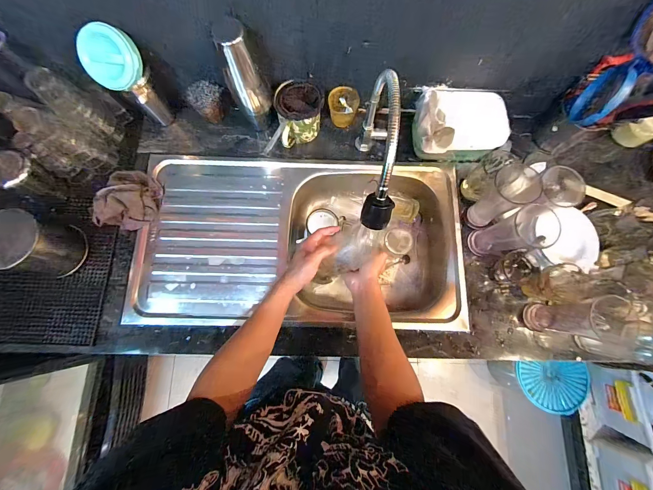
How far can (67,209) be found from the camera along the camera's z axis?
69.1 centimetres

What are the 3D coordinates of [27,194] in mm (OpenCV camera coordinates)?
(-649, -109, 614)

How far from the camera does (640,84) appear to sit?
22.48 inches

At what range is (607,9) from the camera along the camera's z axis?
1.820ft

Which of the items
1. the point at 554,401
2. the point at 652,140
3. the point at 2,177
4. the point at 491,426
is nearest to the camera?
the point at 2,177

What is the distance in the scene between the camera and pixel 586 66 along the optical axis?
60.5cm

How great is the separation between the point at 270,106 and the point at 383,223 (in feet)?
1.318

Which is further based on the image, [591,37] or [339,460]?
[591,37]

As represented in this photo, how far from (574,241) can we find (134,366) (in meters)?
1.563

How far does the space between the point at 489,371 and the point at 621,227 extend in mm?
1056

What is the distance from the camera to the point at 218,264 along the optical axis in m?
0.636

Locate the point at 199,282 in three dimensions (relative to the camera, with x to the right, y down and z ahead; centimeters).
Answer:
(-27.9, 8.2, 62.1)

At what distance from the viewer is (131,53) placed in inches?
20.85

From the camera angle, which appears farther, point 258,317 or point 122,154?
point 122,154

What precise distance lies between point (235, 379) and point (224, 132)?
1.906 ft

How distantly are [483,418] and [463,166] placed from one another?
1.313m

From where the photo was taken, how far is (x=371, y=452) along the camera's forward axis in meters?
0.330

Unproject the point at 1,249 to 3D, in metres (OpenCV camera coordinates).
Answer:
(-0.611, 0.008, 0.533)

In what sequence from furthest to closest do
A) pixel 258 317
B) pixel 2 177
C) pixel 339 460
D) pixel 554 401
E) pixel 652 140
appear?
1. pixel 554 401
2. pixel 652 140
3. pixel 2 177
4. pixel 258 317
5. pixel 339 460

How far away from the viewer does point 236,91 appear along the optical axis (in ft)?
1.965

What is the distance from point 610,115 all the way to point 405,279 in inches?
20.42

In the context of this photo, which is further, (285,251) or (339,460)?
(285,251)

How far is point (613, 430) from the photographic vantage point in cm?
108.8
